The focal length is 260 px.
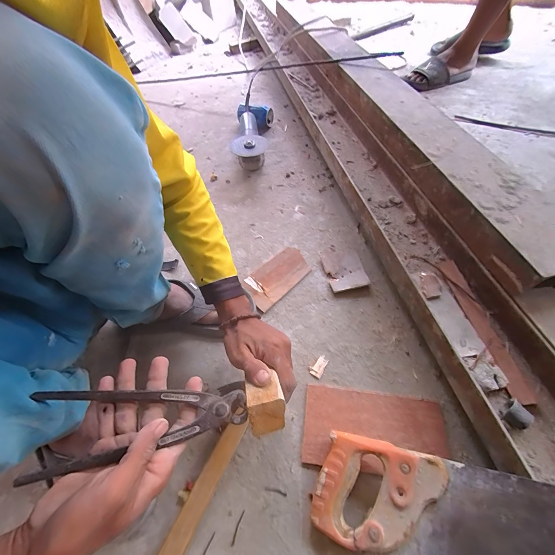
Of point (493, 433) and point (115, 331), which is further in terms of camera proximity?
point (115, 331)

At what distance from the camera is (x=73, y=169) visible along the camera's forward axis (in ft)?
0.45

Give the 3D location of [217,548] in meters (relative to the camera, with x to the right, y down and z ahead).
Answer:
(-0.075, 0.336, 0.326)

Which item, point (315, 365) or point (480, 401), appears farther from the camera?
point (315, 365)

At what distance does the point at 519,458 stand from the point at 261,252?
492 millimetres

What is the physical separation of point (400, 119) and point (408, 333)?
472 millimetres

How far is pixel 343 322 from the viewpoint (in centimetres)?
47.9

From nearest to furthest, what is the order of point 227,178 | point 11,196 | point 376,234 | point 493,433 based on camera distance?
1. point 11,196
2. point 493,433
3. point 376,234
4. point 227,178

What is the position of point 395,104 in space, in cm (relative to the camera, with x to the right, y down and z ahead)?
(28.0, -41.1, 62.5)

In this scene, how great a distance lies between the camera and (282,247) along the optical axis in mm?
588

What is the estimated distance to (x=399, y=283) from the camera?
455 mm

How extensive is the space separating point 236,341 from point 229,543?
0.823 feet

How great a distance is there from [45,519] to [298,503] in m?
0.27

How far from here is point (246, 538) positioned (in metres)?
0.33

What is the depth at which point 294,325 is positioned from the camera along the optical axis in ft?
1.60

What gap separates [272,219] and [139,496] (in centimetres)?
54.0

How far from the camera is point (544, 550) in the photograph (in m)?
0.25

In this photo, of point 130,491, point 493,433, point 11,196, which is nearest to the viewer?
point 11,196

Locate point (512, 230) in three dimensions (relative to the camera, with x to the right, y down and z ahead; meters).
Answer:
(0.346, -0.069, 0.388)

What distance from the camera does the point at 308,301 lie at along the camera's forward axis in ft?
1.67

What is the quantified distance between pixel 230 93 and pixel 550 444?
1.31 metres

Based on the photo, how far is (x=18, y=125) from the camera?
0.397ft

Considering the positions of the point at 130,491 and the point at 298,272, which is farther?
the point at 298,272
